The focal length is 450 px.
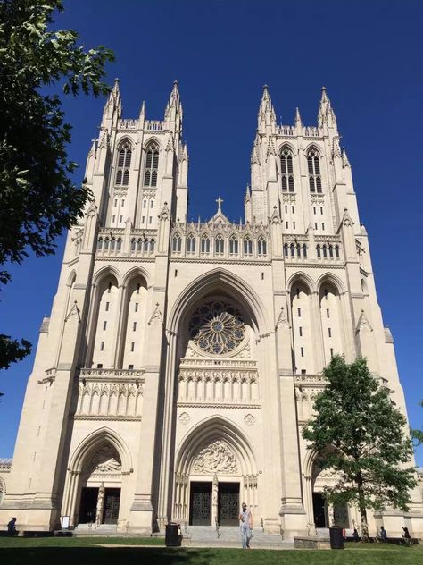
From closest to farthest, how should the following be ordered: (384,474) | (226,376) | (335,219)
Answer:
(384,474)
(226,376)
(335,219)

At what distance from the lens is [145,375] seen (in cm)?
3212

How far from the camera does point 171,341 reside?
34812 millimetres

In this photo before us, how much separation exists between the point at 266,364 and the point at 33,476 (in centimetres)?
1803

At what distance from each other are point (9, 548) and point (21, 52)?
16.8 m

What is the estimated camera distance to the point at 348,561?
51.6 ft

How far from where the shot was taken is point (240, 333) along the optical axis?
38250mm

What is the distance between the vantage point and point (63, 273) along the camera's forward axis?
37.8 metres

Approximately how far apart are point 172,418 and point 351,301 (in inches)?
651

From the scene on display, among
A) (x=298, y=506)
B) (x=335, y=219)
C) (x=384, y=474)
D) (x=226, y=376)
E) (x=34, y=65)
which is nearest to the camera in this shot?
(x=34, y=65)

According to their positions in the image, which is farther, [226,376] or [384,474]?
[226,376]

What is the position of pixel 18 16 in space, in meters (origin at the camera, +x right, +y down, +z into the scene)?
(-5.54, -7.61, 12.98)

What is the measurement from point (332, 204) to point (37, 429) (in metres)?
31.5

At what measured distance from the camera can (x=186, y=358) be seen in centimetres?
3628

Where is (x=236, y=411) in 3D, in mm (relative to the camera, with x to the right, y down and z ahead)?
(1885, 9560, 33594)

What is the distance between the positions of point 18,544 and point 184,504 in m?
14.8

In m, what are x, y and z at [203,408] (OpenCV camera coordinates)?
(-0.56, 9.36, 33.59)

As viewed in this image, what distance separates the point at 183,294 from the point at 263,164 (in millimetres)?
17701

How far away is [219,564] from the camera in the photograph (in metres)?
14.7

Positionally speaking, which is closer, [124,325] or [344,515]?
[344,515]

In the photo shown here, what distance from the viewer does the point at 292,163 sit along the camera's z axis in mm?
45875

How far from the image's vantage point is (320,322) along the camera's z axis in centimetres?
3691

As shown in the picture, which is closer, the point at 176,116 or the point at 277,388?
the point at 277,388
